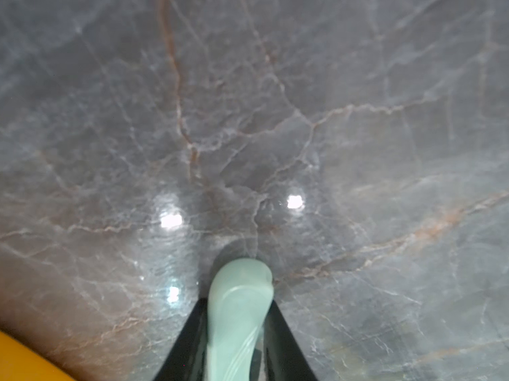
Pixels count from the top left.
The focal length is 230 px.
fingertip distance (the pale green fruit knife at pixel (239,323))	1.0 cm
